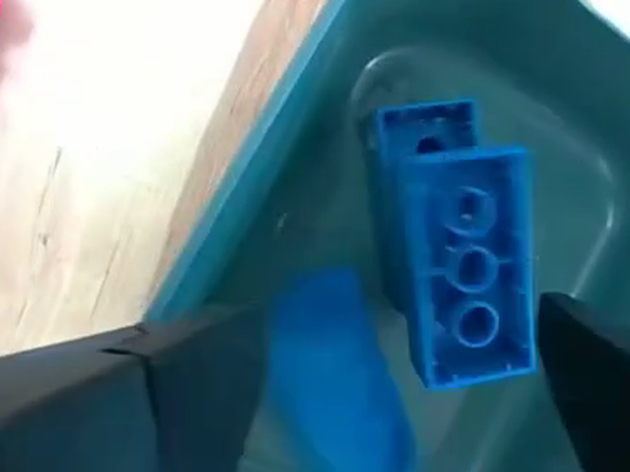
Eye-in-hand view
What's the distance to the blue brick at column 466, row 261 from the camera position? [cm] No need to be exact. approximately 15 centimetres
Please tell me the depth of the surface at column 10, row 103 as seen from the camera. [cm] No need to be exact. approximately 17 centimetres
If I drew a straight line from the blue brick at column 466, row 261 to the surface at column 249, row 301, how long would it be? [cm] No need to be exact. approximately 8 centimetres
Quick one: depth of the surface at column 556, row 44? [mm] approximately 164 millimetres
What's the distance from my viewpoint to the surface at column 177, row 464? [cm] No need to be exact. approximately 7 centimetres
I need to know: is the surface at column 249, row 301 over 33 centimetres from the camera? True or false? false
